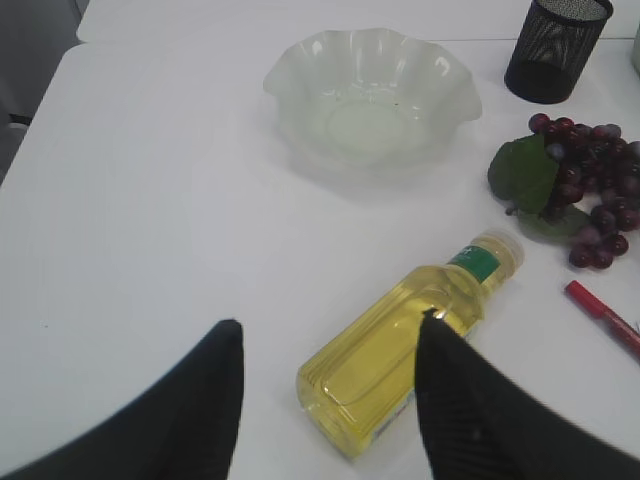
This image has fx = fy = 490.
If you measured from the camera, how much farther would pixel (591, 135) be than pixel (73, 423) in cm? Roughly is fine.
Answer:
12
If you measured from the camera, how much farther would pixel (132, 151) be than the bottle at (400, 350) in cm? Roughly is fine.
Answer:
19
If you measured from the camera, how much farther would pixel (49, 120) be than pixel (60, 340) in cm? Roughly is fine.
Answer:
16
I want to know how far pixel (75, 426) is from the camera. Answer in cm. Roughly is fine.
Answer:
34
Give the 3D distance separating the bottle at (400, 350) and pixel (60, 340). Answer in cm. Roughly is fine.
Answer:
26
